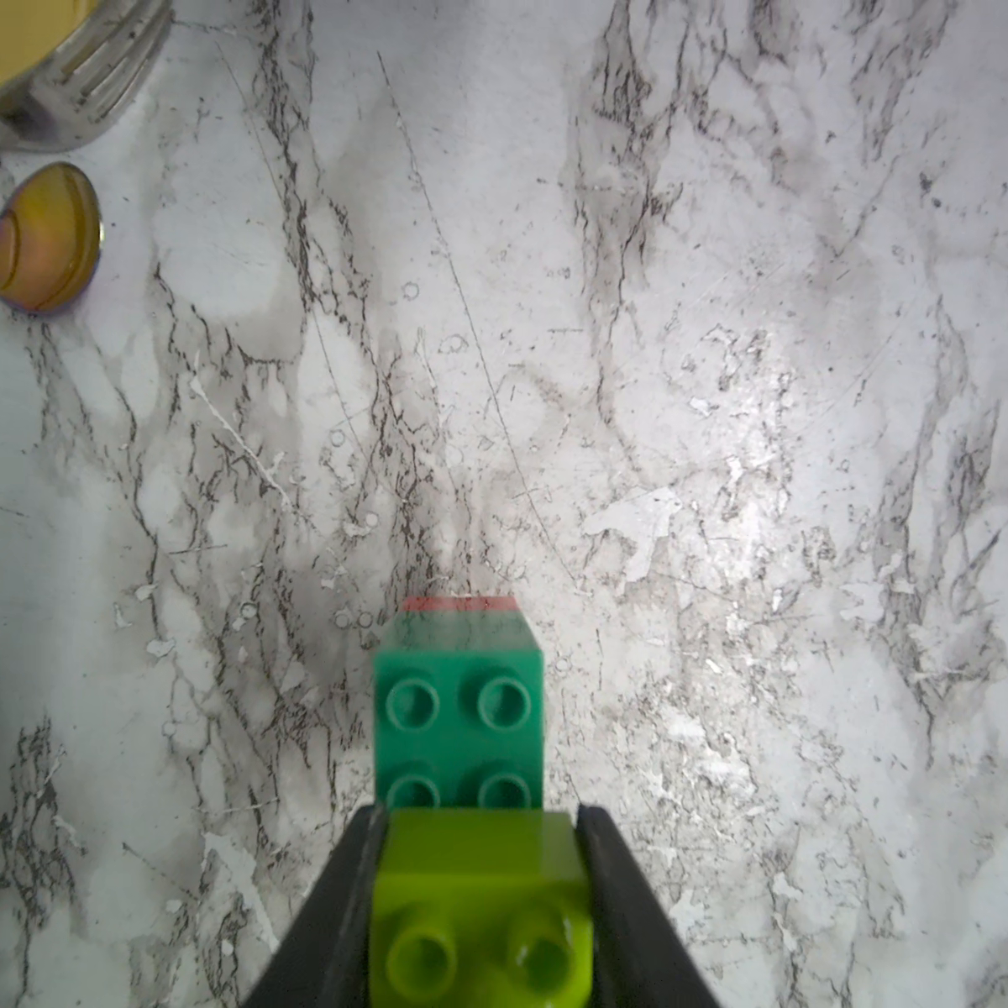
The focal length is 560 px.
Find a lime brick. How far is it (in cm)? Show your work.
Pixel: (479, 915)
Endpoints: (372, 908), (590, 908)
Size in the image = 590 - 372 = 218 px
True size ≈ 2.7 cm
Depth = focal length · true size / size in the image = 560 · 2.7 / 218 = 6.9 cm
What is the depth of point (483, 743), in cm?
9.2
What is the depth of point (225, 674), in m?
0.190
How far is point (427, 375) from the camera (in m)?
0.189
